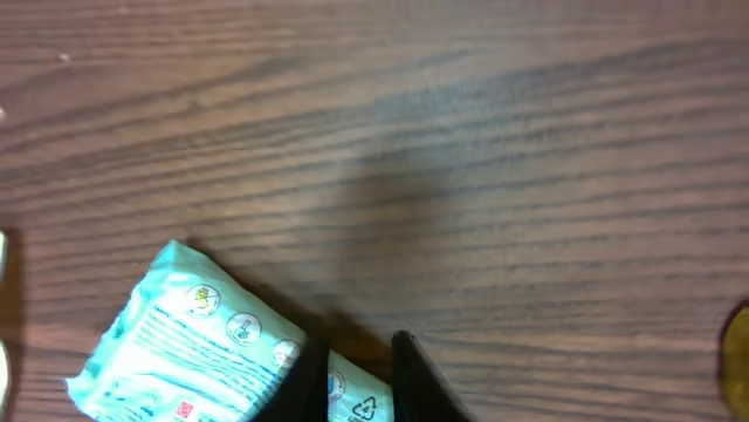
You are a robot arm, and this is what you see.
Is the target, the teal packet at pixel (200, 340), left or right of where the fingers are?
left
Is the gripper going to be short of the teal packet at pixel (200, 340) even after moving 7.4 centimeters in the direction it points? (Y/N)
N
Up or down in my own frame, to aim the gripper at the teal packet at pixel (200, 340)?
down
